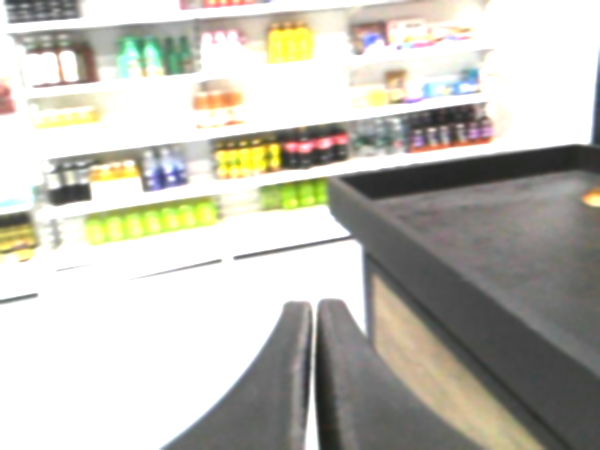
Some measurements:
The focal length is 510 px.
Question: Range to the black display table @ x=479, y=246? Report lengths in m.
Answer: 0.91

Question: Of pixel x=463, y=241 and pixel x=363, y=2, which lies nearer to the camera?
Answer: pixel x=463, y=241

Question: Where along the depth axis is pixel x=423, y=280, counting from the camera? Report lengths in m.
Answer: 0.75

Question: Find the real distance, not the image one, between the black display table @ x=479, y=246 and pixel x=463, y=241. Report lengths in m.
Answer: 0.04

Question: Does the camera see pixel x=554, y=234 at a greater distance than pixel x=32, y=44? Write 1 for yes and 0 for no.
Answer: 0

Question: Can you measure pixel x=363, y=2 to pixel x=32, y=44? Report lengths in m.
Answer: 1.65

